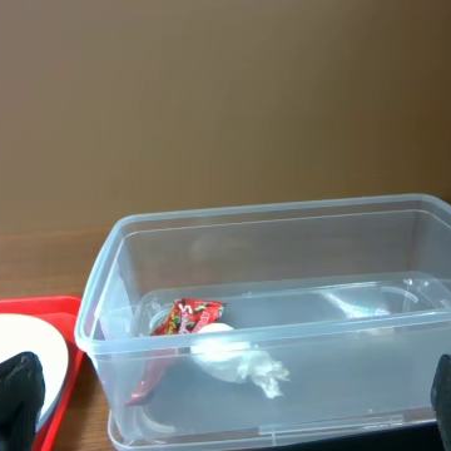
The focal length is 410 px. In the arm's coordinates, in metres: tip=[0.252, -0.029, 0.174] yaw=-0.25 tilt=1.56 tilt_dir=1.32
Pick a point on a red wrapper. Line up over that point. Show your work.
Red wrapper: at (196, 312)
Going straight down, the gripper lands: below the image
Error right in the image ≈ -0.049 m
Error up in the image ≈ 0.247 m
Image right, in the arm's axes = (cos(yaw), sin(yaw)) = (cos(-0.25), sin(-0.25)) = (0.969, -0.247)
Image up, in the arm's axes = (-sin(yaw), cos(yaw)) = (0.247, 0.969)
Move = error right · image right + error up · image up = -0.049 · (0.969, -0.247) + 0.247 · (0.247, 0.969) = (0.014, 0.251) m
Goal = tip + move = (0.252, -0.029) + (0.014, 0.251) = (0.266, 0.222) m
Length of the move = √(0.014² + 0.251²) = 0.251 m
Lined up before moving (within 0.02 m)? 0.251 ≥ 0.02, so no
